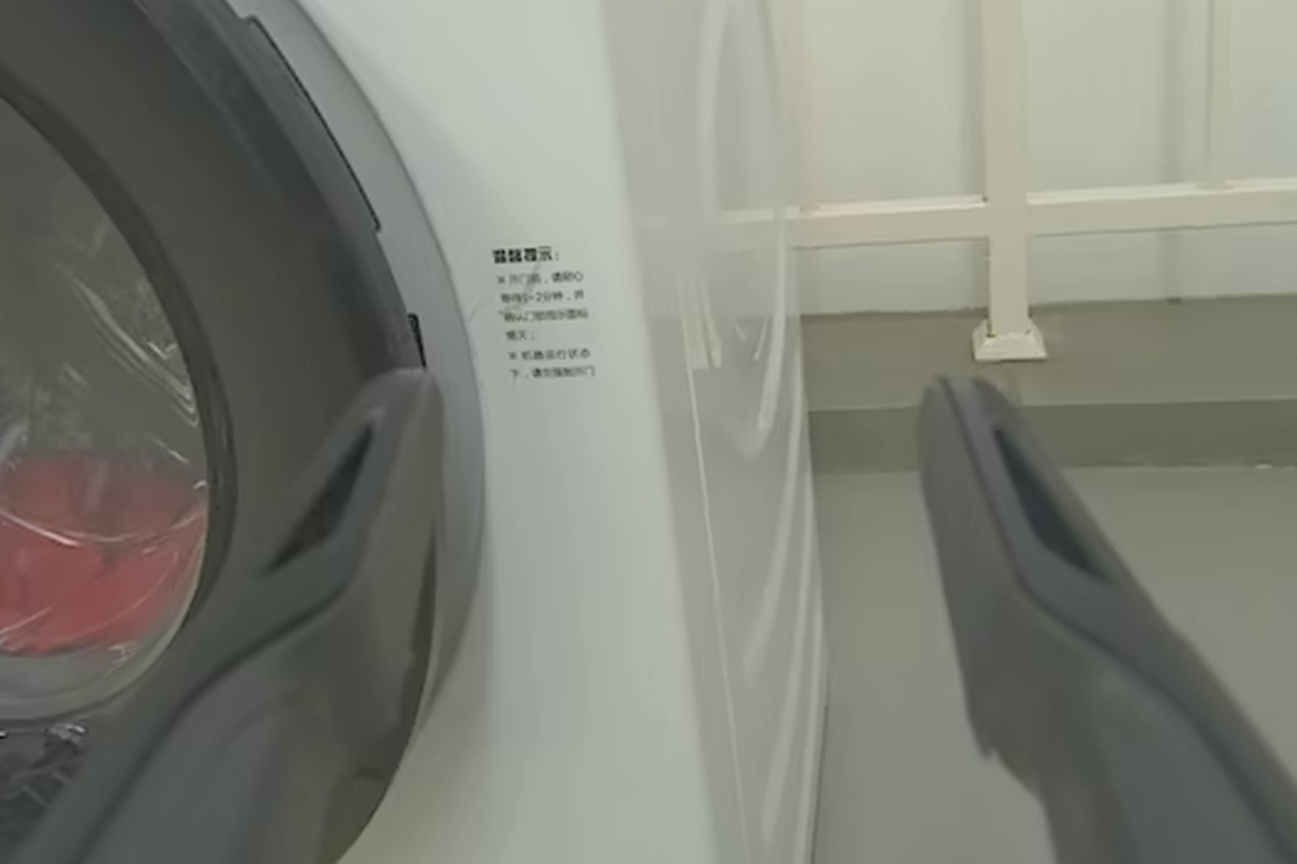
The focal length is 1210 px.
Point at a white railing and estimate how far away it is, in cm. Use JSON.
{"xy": [1007, 217], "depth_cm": 126.0}
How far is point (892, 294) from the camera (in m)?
1.406
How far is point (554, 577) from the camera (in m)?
0.423
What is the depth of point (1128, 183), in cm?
129.9
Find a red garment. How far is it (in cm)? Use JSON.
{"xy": [57, 542], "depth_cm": 55.7}
